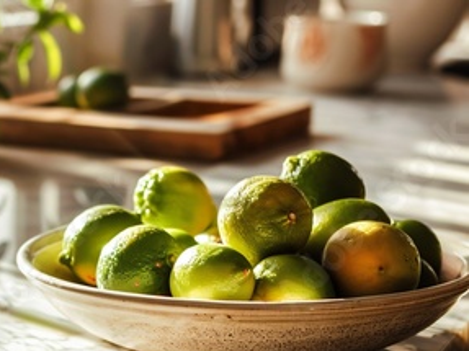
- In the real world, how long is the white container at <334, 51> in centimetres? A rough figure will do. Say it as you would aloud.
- Twelve centimetres.
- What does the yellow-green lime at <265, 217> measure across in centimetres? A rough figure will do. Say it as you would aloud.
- Five centimetres.
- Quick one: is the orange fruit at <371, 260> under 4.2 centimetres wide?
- Nope.
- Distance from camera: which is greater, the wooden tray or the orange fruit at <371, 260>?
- The wooden tray.
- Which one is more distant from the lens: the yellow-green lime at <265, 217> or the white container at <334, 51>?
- The white container.
